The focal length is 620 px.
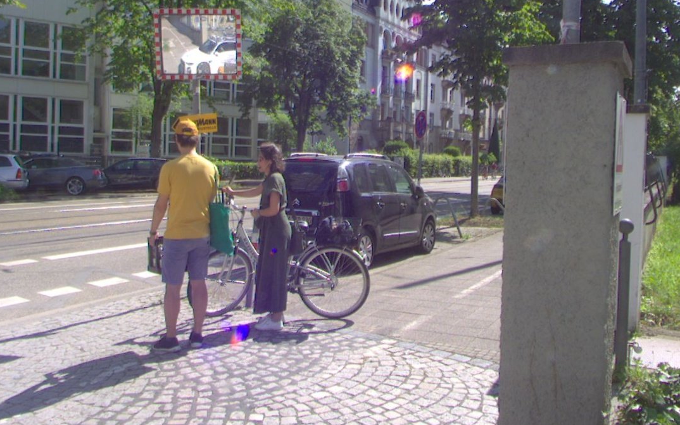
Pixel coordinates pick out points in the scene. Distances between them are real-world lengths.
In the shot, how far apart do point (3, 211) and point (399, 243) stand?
10372 mm

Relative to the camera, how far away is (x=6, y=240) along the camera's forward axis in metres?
10.6

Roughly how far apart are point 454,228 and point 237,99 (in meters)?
24.2

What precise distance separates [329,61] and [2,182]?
2091 centimetres

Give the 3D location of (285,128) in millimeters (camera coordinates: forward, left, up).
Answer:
(46873, 4176, 6148)

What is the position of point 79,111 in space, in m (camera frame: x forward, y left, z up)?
(34.39, 14.76, 5.52)

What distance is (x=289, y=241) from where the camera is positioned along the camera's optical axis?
5693 mm

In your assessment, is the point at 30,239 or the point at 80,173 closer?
the point at 30,239

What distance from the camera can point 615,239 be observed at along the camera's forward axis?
271 cm

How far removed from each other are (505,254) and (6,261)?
7.85m

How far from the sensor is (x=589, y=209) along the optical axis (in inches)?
107

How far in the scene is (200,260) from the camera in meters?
5.02

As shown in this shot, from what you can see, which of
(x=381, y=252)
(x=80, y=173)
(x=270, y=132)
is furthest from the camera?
(x=270, y=132)

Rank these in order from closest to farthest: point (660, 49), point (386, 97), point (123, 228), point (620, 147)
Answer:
point (620, 147) < point (123, 228) < point (660, 49) < point (386, 97)

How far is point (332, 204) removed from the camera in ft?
28.1

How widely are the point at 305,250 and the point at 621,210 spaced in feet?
11.3

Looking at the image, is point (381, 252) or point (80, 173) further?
point (80, 173)

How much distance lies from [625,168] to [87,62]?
112ft

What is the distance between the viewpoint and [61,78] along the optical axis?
31671 millimetres

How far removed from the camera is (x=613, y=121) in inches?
104

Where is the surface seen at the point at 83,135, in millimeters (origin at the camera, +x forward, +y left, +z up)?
(32627, 13750, 3946)

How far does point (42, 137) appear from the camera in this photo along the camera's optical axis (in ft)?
103

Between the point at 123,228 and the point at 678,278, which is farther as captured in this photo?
the point at 123,228
